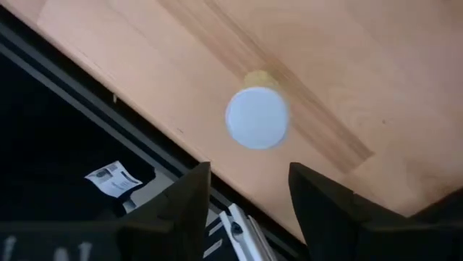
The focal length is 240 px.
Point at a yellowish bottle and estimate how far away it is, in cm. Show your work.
Pixel: (258, 117)
Endpoints: (226, 109), (288, 109)
Size in the image = 288 − 226 = 62 px
Actual size ≈ 2.5 cm
Depth = focal length × actual size ÷ size in the image = 240 × 2.5 ÷ 62 = 9.7 cm
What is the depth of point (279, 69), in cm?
15.1
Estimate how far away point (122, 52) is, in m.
0.158
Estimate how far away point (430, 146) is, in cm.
15.9
